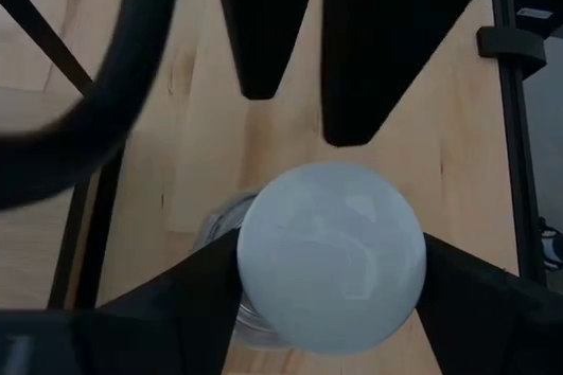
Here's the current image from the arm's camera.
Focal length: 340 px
Q1. The white cap near (x=332, y=254) — how wide is it in reality?
A. 4 inches
B. 2 inches
C. 1 inch
A1. B

